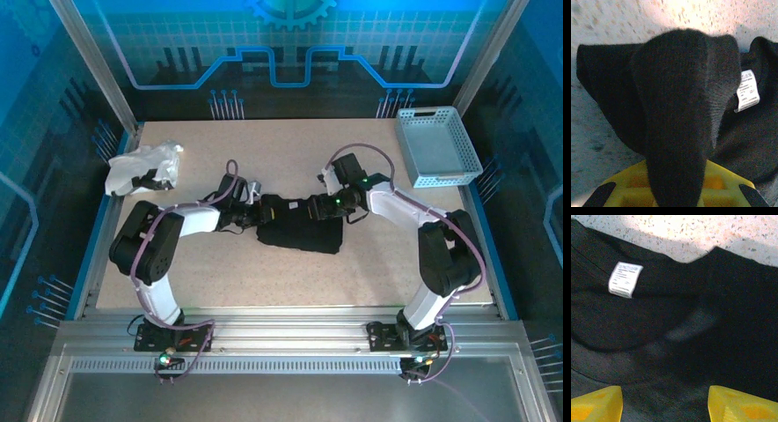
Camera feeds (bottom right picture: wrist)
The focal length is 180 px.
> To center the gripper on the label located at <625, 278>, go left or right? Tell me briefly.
To center on the label located at <625, 278>, the arm must translate left.
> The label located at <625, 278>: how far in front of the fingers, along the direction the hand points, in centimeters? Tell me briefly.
The gripper's remaining advance to be level with the label located at <625, 278> is 8.7 cm.
